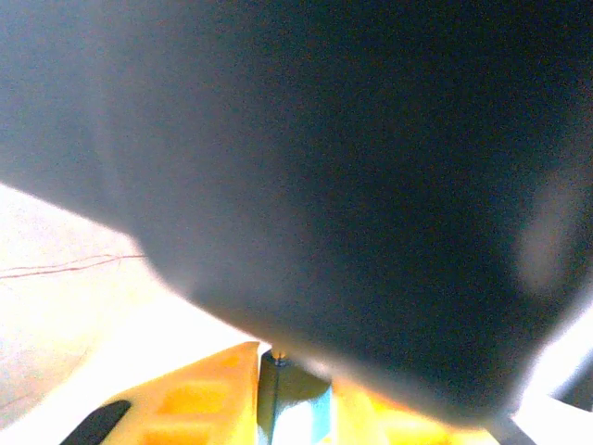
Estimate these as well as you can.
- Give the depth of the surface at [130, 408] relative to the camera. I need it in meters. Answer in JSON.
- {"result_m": 0.060}
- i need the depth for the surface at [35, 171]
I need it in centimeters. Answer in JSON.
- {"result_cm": 6.6}
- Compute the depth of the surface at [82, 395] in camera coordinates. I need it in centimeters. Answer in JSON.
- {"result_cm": 8.7}
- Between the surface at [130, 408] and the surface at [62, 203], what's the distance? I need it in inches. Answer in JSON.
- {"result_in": 1.6}
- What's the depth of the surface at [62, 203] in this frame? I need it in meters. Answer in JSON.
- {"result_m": 0.072}
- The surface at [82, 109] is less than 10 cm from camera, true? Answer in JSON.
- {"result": true}
